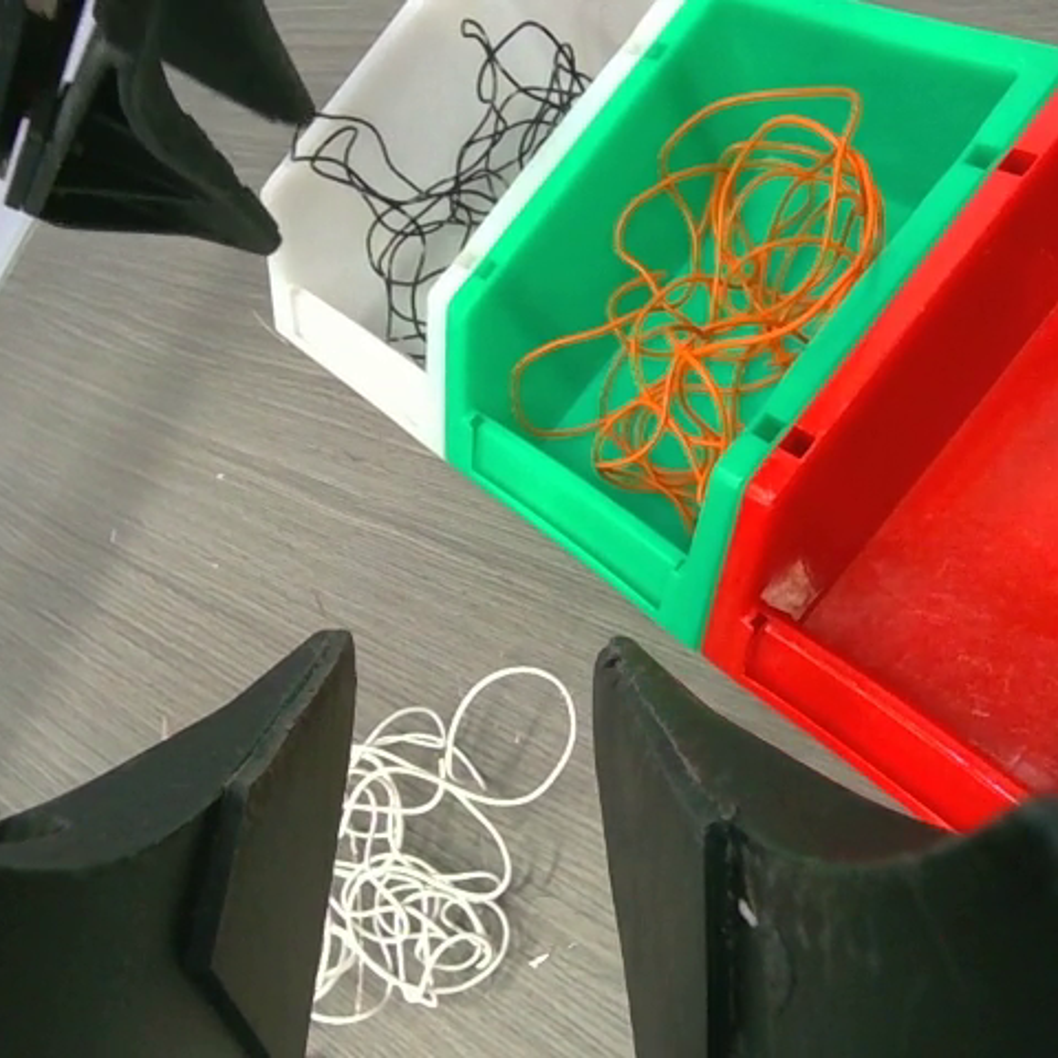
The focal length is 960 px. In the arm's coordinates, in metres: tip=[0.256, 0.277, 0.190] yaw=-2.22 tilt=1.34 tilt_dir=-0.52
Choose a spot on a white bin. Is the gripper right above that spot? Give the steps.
White bin: at (411, 93)
Going straight down, the gripper lands at: (744, 814)
Offset right in the image ≈ -0.086 m
Offset up in the image ≈ 0.282 m
Image right, in the arm's axes = (cos(yaw), sin(yaw)) = (cos(-2.22), sin(-2.22)) = (-0.605, -0.797)
Image up, in the arm's axes = (-sin(yaw), cos(yaw)) = (0.797, -0.605)
Move = offset right * image right + offset up * image up = -0.086 * (-0.605, -0.797) + 0.282 * (0.797, -0.605) = (0.277, -0.102) m
Target = tip + move = (0.256, 0.277) + (0.277, -0.102) = (0.533, 0.175) m
Length of the move = sqrt(0.277^2 + (-0.102)^2) = 0.295 m
Lined up (within 0.02 m)? 0.295 >= 0.02, so no
